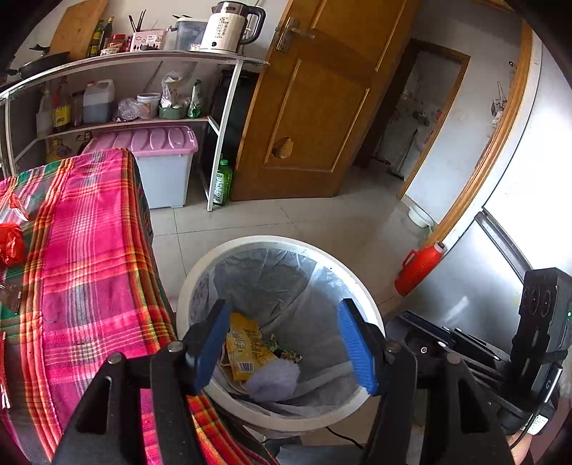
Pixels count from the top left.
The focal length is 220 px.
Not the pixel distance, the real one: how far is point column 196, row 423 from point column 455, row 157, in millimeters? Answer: 2487 mm
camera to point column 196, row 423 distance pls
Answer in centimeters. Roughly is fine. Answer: 10 cm
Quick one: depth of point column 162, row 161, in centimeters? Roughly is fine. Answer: 75 cm
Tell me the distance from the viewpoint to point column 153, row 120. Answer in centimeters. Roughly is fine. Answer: 78 cm
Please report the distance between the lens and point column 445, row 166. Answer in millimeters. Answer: 1659 mm
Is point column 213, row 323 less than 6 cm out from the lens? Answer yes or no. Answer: no
